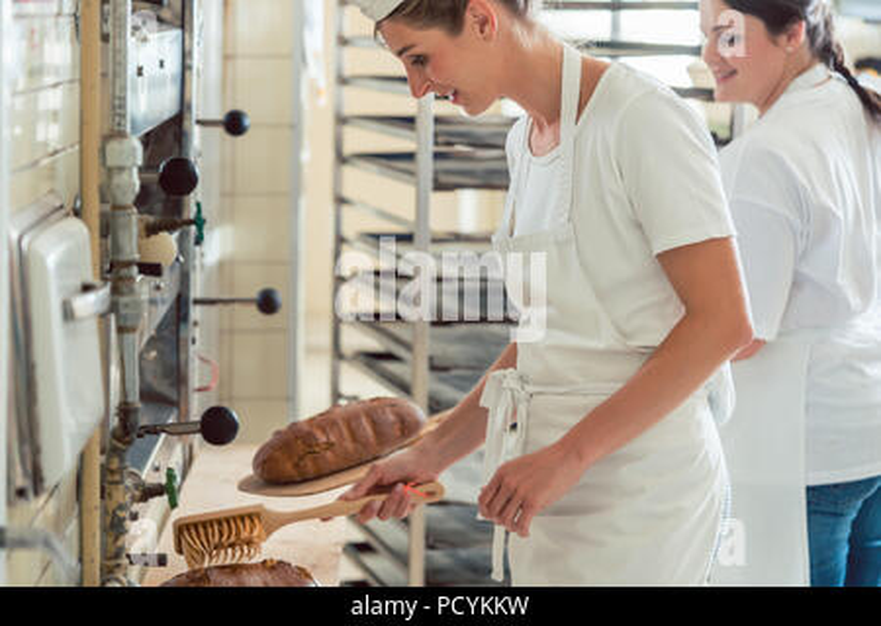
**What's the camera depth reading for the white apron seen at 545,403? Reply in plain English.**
The z-distance from the camera to the white apron seen at 545,403 is 2.33 m.

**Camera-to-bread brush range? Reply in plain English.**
The bread brush has a depth from the camera of 2.37 m.

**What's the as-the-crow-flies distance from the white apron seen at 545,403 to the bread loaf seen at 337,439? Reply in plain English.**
The estimated distance from the bread loaf seen at 337,439 to the white apron seen at 545,403 is 0.44 m.

